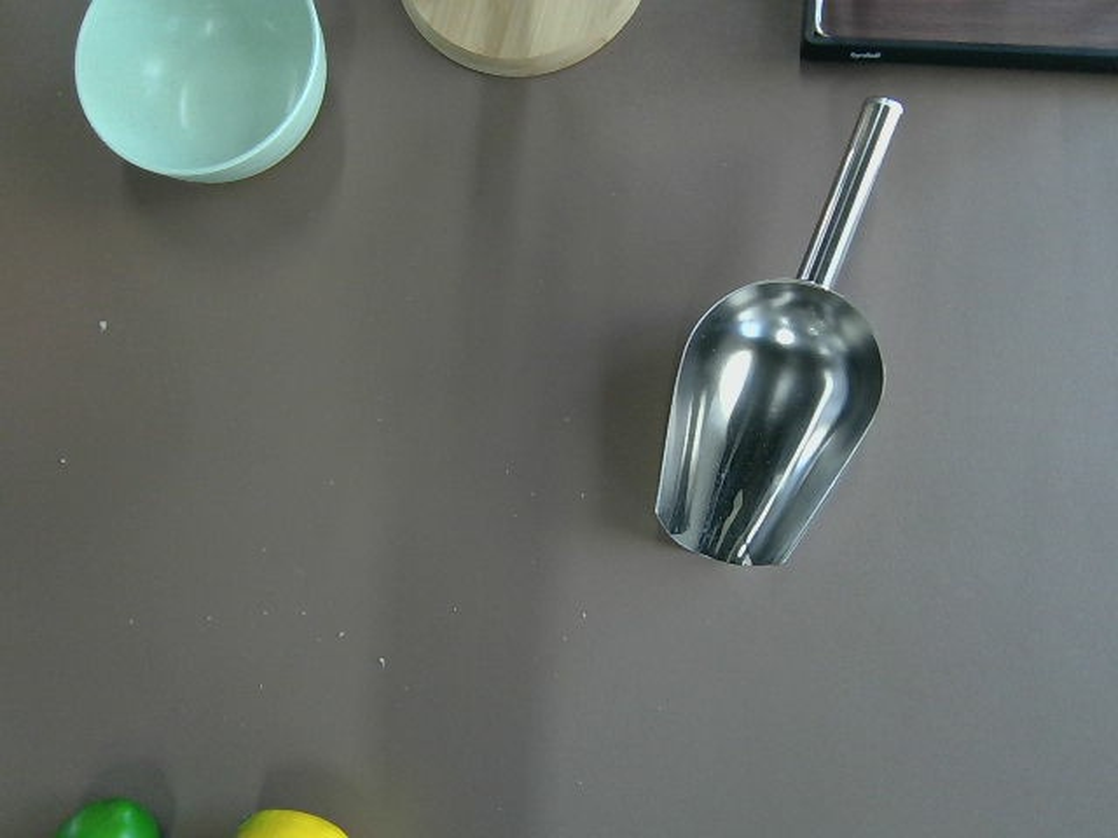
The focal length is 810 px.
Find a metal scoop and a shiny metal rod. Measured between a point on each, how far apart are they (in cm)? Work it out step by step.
Metal scoop: at (781, 374), depth ≈ 41.5 cm
Shiny metal rod: at (851, 187), depth ≈ 39.3 cm
Difference across the image ≈ 9.4 cm
Depth difference = 41.5 - 39.3 = 2.2 cm
Distance = √(difference across the image² + depth difference²) = √(9.4² + 2.2²) = 9.7 cm
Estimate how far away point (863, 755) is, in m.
0.418
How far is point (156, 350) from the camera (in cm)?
47.1
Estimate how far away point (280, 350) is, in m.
0.464
